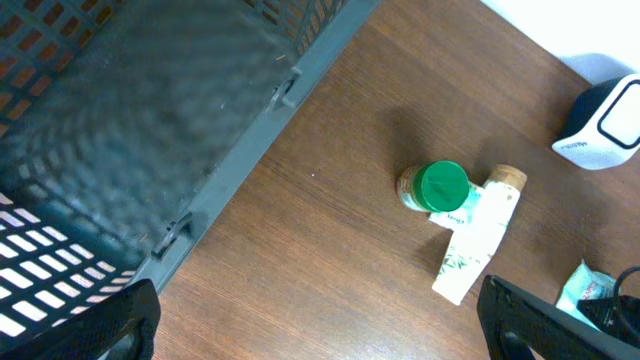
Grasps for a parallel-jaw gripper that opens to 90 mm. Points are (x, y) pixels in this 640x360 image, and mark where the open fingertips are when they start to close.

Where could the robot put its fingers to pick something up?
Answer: [[430, 155], [435, 219]]

